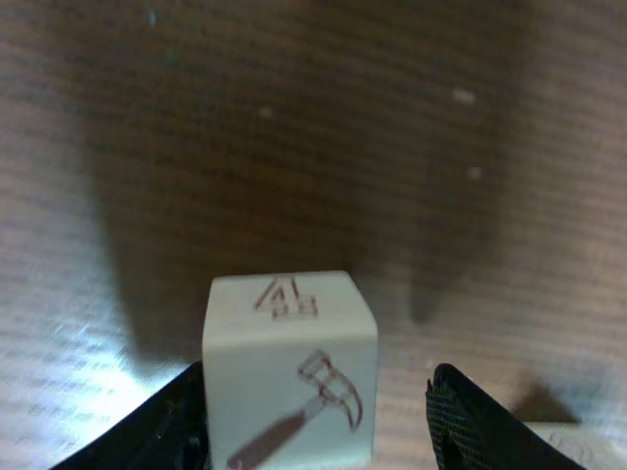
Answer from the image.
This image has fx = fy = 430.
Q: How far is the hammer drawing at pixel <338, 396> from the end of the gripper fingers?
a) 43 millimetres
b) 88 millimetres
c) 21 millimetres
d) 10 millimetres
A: c)
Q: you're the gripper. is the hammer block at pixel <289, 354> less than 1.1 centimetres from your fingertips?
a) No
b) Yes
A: a)
